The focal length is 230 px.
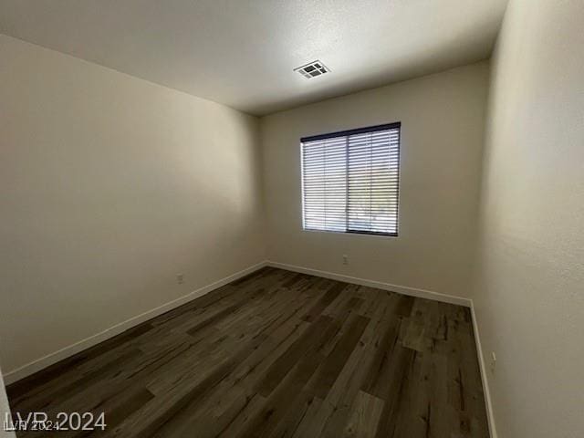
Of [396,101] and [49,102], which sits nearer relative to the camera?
[49,102]

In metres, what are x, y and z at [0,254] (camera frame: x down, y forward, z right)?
(0.26, 1.70, -2.16)

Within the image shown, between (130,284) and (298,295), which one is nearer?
(130,284)

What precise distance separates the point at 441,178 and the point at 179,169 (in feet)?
10.1

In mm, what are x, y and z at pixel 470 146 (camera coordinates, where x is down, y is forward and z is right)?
(-763, 2414, 1876)

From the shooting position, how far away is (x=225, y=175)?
11.2ft

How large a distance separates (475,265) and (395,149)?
1.55 metres

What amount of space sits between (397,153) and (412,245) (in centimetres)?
115

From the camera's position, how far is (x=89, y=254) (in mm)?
2143

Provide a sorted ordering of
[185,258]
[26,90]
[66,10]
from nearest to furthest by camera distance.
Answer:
1. [66,10]
2. [26,90]
3. [185,258]

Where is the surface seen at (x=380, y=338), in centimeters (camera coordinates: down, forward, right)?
(111, 213, 83)

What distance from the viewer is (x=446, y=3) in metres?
1.55

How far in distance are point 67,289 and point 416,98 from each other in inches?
158

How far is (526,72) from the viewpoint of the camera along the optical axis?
1.10 m

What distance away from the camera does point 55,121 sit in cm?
192

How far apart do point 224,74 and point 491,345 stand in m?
3.20

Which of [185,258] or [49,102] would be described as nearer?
[49,102]

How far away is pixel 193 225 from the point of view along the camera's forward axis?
9.95ft

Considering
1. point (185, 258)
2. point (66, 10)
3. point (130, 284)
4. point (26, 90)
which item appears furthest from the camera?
point (185, 258)

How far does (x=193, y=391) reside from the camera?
163 centimetres

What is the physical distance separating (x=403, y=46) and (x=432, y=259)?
2.24 metres

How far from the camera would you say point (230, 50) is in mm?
1990

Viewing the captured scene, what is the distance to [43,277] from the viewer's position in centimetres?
189
